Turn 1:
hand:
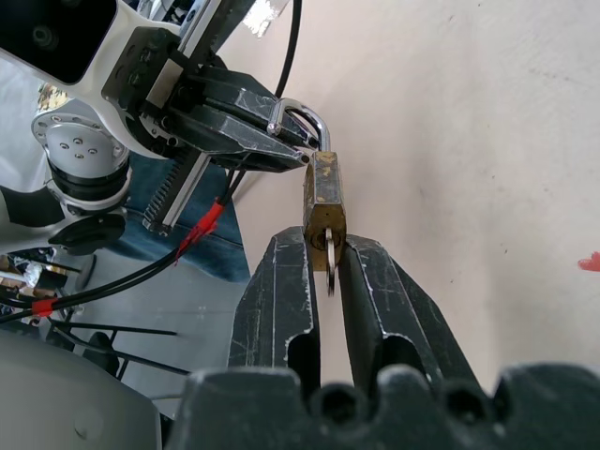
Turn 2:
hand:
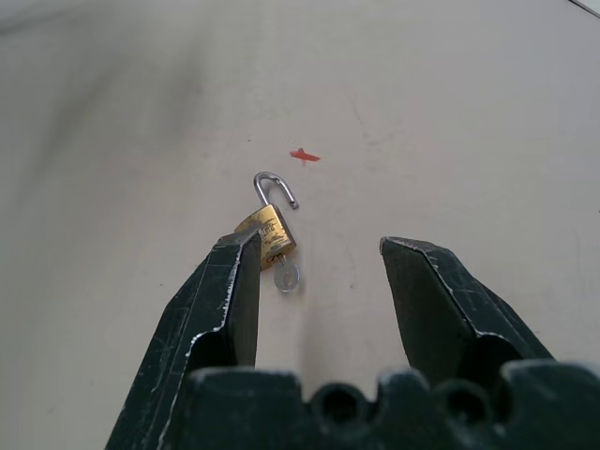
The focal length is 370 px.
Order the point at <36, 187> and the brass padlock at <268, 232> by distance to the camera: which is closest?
The brass padlock at <268, 232>

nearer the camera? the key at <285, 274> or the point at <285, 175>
The key at <285, 274>

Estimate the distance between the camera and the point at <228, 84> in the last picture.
8.8 in

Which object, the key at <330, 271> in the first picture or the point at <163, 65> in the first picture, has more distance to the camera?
The point at <163, 65> in the first picture

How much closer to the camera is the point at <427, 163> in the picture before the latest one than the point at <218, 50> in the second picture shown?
1.6 in

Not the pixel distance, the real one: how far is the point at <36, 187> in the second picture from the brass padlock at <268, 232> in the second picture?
5.0 in

